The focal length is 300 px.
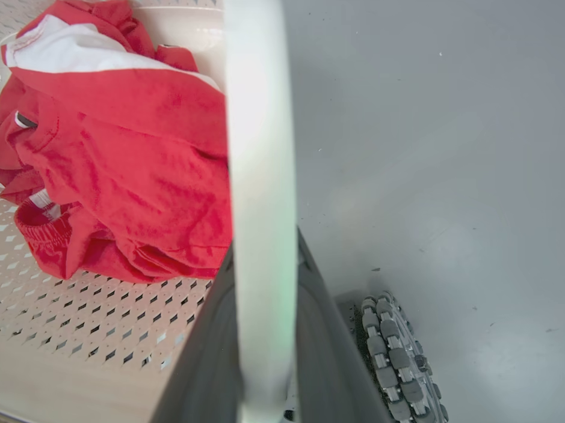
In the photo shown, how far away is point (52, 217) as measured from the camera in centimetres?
23.9

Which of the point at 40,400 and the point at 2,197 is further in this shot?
the point at 2,197

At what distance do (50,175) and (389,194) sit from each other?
24.1 cm

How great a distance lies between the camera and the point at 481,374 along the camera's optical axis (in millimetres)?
268

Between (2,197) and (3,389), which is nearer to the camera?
(3,389)

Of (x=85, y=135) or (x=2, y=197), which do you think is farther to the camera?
(x=2, y=197)

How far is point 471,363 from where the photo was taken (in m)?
0.266

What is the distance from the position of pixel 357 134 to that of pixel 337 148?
0.017 meters

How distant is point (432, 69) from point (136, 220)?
0.727 feet

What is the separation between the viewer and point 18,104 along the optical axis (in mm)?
199

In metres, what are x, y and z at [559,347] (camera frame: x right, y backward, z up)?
(0.224, -0.248, -0.110)

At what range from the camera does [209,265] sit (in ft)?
0.741

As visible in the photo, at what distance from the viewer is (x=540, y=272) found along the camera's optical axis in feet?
0.761

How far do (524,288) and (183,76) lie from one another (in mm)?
286

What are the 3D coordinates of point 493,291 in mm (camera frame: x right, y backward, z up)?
(165, -243, -62)

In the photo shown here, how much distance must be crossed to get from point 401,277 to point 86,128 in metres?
0.256

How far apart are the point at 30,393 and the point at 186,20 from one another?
0.259m

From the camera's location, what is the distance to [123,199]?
7.50 inches

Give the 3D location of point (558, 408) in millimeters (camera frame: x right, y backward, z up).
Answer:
(243, -265, -173)

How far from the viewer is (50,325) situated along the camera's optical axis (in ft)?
0.694

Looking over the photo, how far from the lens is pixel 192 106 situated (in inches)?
6.75
